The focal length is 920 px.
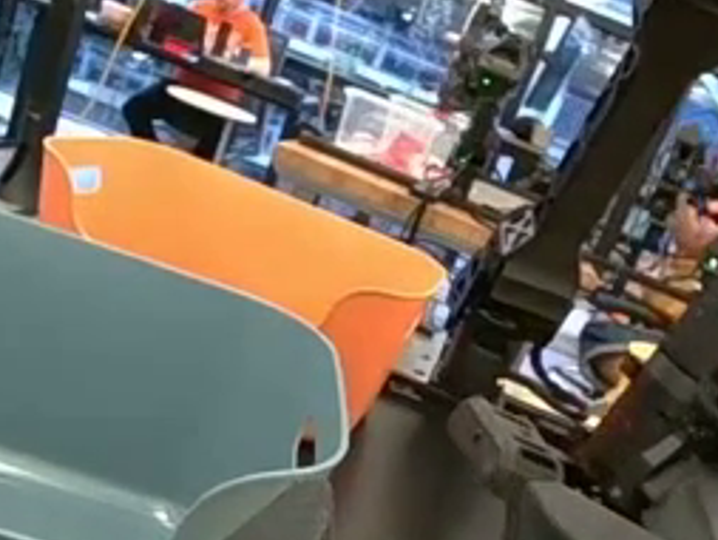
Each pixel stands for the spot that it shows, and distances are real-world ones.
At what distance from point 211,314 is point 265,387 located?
0.043 meters

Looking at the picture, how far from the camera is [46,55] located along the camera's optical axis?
363.4 cm

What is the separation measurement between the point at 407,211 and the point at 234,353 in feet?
6.072

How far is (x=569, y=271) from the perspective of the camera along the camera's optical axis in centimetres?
71.4

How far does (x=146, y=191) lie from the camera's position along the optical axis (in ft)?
2.452

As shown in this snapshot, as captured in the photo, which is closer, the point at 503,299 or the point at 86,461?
the point at 86,461

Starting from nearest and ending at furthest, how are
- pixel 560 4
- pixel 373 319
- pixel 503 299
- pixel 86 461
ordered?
pixel 86 461 → pixel 373 319 → pixel 503 299 → pixel 560 4

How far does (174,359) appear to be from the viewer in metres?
0.436

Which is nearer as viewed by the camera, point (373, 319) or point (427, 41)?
point (373, 319)

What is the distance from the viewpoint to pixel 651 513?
38.0 centimetres

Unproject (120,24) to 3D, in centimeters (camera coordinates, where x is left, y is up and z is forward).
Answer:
(104.1, 105.7, 410.6)

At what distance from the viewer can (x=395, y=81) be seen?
14.345 feet

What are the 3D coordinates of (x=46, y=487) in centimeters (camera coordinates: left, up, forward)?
(15.2, -10.5, 43.4)

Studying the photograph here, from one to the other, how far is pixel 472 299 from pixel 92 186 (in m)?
0.311

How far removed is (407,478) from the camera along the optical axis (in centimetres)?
61.2

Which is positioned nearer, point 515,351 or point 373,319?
point 373,319

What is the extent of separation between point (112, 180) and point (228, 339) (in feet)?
1.093

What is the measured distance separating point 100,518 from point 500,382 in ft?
1.379

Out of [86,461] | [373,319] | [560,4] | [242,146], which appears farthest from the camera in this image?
[560,4]

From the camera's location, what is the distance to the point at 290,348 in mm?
424

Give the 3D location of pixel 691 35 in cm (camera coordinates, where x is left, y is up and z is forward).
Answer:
(-20.8, 14.5, 59.7)

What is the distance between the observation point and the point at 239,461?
0.438 meters

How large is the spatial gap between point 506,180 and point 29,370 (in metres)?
2.054
